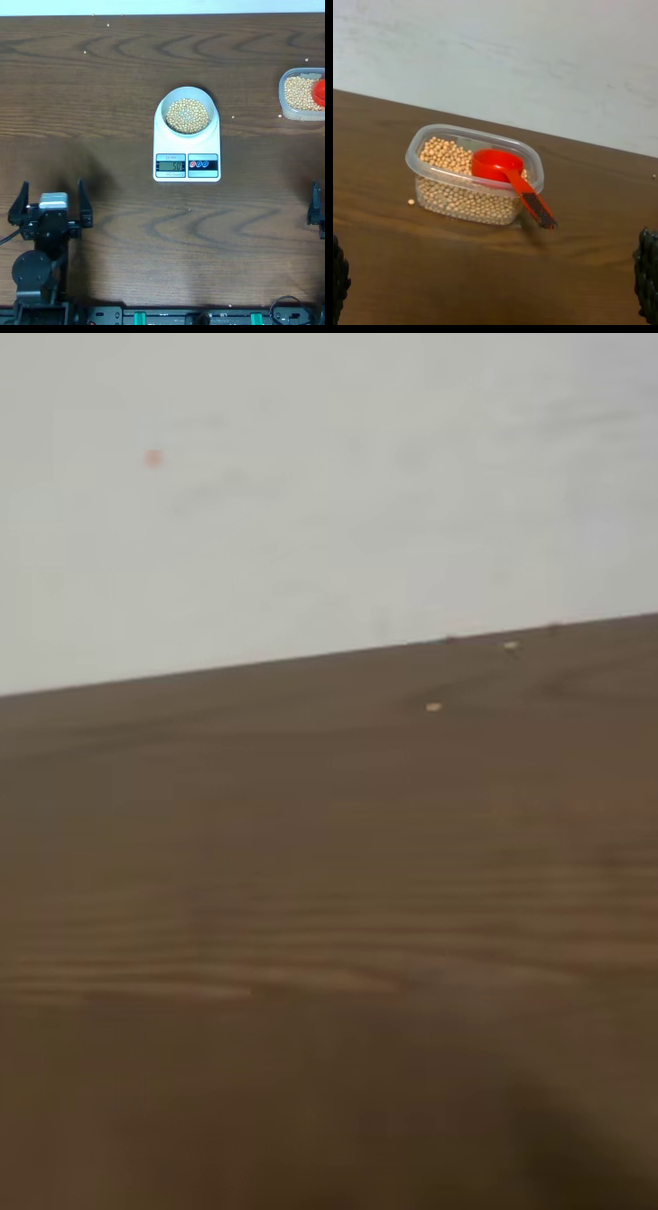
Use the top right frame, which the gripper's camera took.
Input: The gripper tips — how far from the tub at <419, 162>?
Output: approximately 22.8cm
